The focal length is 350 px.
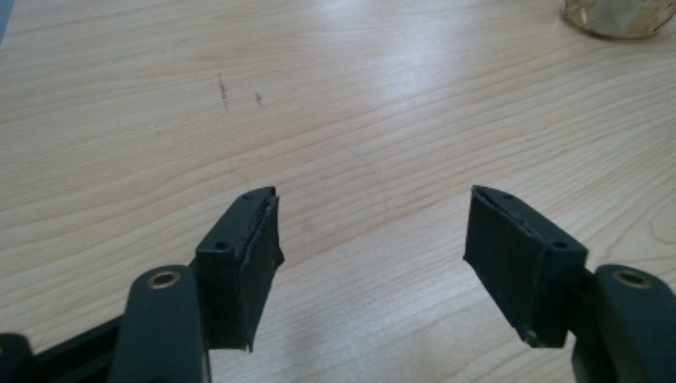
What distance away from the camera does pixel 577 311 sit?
6.7 cm

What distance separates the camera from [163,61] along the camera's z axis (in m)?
0.253

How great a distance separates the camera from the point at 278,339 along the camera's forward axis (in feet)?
0.448

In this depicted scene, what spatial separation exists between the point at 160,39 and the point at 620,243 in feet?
1.068

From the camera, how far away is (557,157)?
18.7cm

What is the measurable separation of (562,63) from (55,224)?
1.057 ft

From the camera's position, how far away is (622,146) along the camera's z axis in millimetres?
191

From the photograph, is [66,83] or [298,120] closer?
[298,120]

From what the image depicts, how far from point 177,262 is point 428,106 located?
0.542 feet

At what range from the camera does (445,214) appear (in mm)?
168

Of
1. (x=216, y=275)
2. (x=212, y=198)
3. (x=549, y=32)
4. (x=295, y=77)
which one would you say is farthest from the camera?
(x=549, y=32)

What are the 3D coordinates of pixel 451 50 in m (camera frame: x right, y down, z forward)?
(0.082, -0.103, 0.251)

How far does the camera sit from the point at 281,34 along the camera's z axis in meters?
0.270

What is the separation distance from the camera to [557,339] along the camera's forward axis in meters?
0.073

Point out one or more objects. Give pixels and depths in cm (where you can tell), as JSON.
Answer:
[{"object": "glass", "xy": [613, 16]}, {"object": "counter", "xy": [120, 120], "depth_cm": 21.6}]

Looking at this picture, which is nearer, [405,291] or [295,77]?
[405,291]

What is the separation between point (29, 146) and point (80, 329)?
0.132 m

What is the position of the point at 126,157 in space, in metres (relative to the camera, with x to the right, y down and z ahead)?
(-0.121, -0.020, 0.197)
